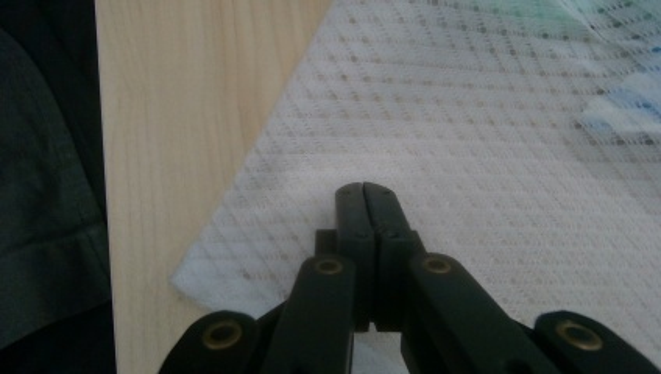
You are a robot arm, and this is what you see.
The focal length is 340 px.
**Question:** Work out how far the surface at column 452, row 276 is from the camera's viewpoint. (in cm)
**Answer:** 6.7cm from the camera.

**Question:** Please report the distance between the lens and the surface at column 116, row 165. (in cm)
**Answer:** 11.5cm.

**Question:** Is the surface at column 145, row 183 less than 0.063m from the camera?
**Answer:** no

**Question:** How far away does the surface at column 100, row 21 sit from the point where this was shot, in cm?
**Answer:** Looks like 12.8cm.

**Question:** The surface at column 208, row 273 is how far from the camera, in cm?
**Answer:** It's about 11.0cm away.

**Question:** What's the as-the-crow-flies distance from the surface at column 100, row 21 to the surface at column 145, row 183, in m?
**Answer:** About 0.068m, straight-line.

